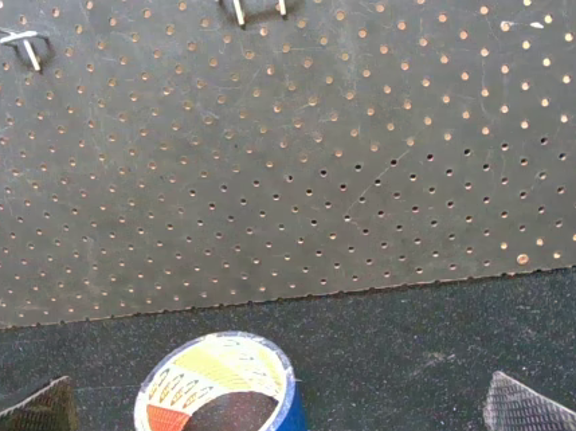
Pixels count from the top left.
up or down, gripper frame, gripper line to the tape roll, how far
In inches, please. No need to be exact. Just the number. Use signs: + is up.
-6
Am I, at my fingertips, closer than 12 inches to the grey perforated pegboard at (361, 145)? Write 1 for yes and 0 for no.
1
Operator question: is the tape roll on the right of the gripper? Write 1 for yes and 0 for no.
0
The tape roll: how far in front of the fingers, along the direction the hand points? In inches, please. No need to be exact. Just the number.
5
